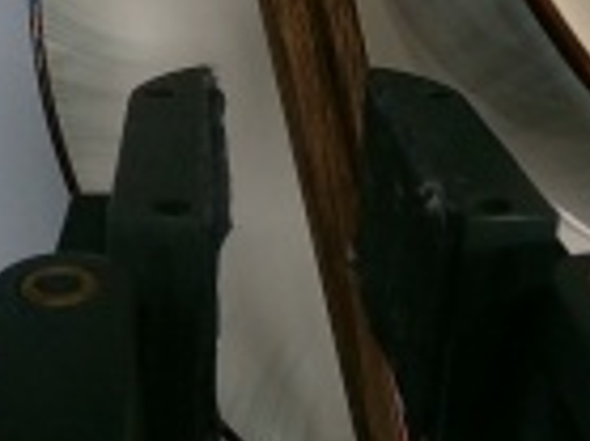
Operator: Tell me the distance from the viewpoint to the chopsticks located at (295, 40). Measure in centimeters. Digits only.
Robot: 10.3
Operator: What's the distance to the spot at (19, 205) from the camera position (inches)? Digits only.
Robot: 5.6
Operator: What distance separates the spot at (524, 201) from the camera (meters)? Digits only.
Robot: 0.080
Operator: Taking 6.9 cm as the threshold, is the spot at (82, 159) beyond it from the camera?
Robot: Yes.
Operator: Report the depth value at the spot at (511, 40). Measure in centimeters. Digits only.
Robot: 9.4
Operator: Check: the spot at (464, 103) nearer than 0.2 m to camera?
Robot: Yes.
